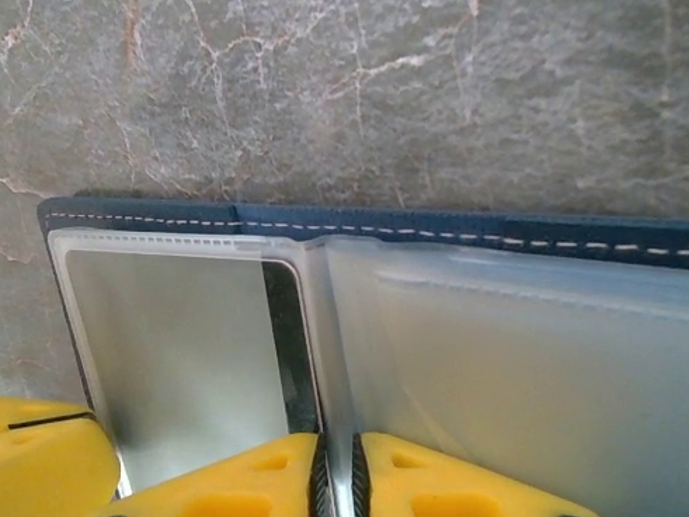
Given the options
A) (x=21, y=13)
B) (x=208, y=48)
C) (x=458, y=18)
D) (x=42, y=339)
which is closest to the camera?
(x=458, y=18)

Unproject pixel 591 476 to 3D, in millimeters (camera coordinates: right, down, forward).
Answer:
(32, 28, 70)

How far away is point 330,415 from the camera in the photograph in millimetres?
89

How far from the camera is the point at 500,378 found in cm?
7.3

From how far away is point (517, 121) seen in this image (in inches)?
2.60

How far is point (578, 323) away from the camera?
65 mm

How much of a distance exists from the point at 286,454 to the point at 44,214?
3.27 inches

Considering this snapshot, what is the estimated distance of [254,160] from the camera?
0.089 m

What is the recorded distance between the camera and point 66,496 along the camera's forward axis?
0.101 m

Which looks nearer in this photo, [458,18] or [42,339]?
[458,18]

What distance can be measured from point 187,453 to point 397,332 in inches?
2.43

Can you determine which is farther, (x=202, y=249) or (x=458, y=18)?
(x=202, y=249)

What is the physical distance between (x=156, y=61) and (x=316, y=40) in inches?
1.31

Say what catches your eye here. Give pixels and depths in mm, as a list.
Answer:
- holder (138, 215): 103 mm
- worktop (306, 58): 78 mm

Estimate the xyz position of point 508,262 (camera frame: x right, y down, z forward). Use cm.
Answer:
(2.0, 0.0, 6.8)

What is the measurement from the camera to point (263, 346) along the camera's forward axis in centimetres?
9.2

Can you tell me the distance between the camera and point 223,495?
0.071 m

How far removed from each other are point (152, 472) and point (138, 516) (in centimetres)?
6.5
